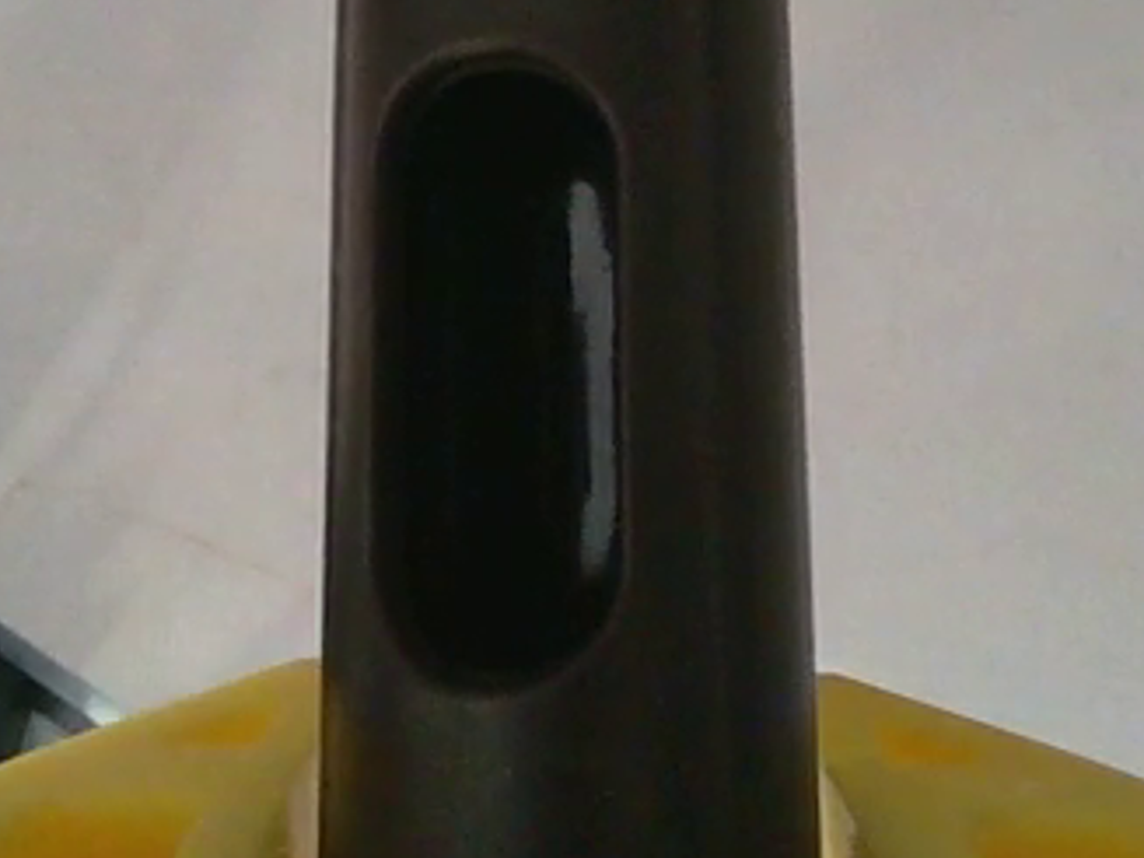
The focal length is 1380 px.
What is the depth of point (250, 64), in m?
0.346
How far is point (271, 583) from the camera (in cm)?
34.3
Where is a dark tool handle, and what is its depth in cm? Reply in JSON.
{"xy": [572, 681], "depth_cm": 5.5}
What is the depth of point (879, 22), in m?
0.276
